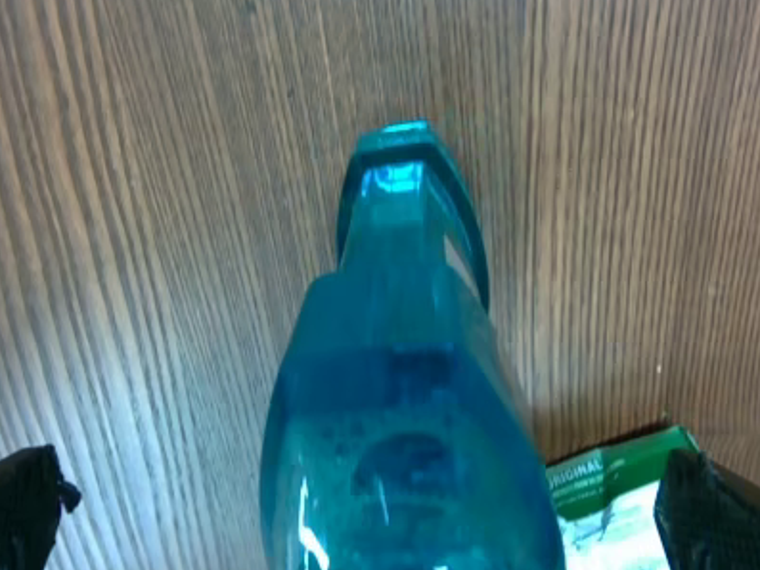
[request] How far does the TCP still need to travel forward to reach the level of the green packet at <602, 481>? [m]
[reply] 0.083 m
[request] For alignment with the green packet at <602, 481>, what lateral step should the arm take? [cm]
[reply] right: 8.1 cm
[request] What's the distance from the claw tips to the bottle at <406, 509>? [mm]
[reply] 31 mm
